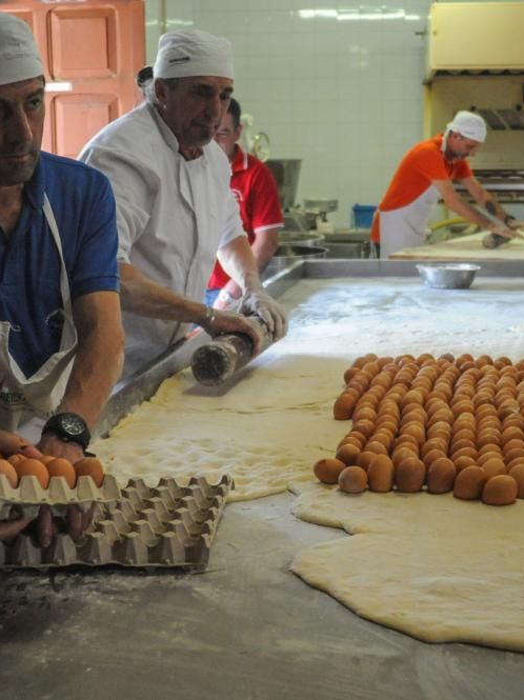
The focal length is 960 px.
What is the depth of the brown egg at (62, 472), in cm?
120.4
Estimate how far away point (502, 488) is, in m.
1.533
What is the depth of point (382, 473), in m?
1.611
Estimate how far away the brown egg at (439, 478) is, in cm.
159.7
